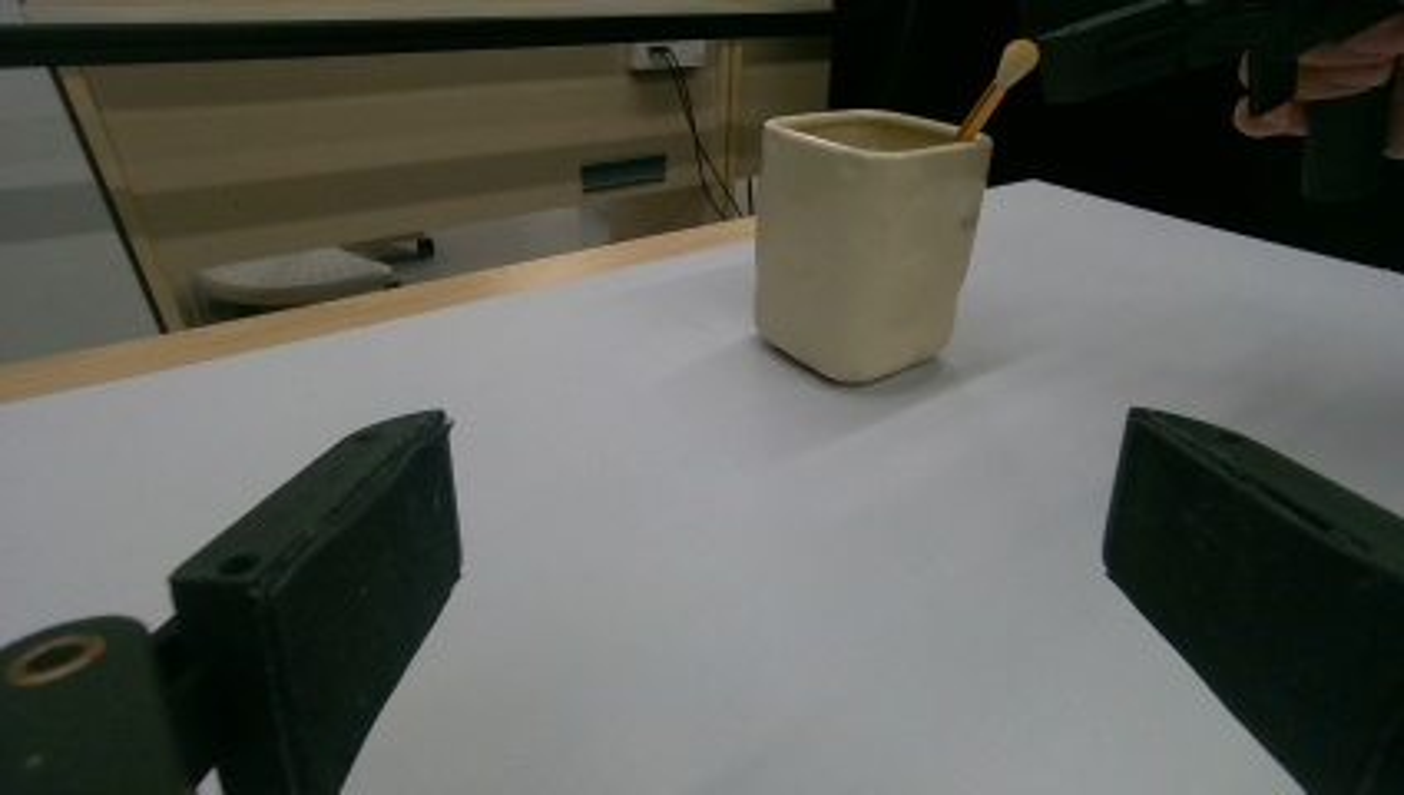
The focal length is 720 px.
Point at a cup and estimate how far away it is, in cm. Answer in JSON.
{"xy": [875, 180], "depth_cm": 28.0}
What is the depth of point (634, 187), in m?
1.60
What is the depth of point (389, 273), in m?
1.79
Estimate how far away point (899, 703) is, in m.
0.19
